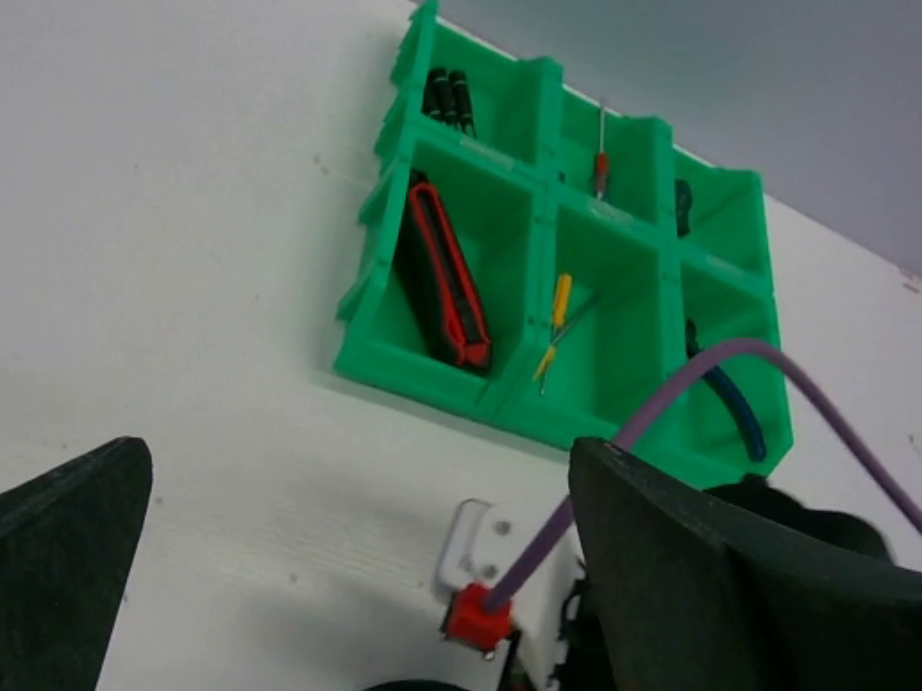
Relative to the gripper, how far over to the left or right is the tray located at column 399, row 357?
right 1.5 cm

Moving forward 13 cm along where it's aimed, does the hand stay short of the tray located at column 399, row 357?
yes

